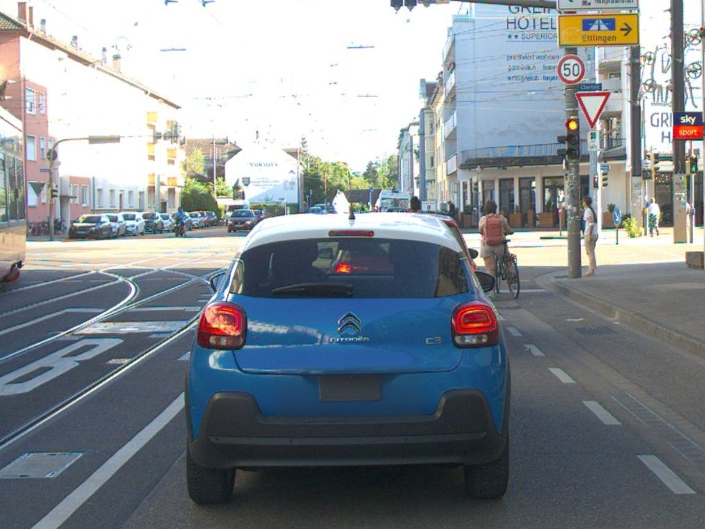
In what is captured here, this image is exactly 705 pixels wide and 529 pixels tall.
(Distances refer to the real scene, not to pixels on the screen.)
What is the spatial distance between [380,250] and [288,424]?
3.13 ft

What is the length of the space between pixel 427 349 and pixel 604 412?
344 cm

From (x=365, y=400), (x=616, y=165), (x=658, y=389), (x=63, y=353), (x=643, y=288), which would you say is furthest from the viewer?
(x=616, y=165)

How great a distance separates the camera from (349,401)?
18.1 ft

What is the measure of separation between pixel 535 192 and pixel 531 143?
16.0 feet

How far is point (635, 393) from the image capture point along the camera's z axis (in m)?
9.56

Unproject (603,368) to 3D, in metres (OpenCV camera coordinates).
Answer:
(2.48, 0.99, 11.01)

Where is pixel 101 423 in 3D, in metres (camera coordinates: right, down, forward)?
(-1.75, 1.06, 8.24)

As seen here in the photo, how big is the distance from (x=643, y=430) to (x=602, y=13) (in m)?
16.2

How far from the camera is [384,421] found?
5.49 meters

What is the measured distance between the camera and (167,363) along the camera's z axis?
1152 centimetres

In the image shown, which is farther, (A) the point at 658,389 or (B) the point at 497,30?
(B) the point at 497,30

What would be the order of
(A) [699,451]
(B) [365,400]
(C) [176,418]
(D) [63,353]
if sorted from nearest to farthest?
(B) [365,400], (A) [699,451], (C) [176,418], (D) [63,353]

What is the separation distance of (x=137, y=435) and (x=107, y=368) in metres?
3.47

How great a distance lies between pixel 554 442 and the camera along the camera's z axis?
748 cm

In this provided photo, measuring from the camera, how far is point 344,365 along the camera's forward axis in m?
5.58

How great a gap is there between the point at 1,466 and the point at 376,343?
2.87 meters

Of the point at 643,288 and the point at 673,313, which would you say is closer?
the point at 673,313

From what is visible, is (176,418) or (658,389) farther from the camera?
(658,389)

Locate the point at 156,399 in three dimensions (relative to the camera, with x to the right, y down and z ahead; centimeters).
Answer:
(-158, 104, 947)

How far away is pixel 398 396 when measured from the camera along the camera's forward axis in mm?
5557

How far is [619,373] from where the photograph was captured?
34.8 feet

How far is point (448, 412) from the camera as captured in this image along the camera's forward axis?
559cm
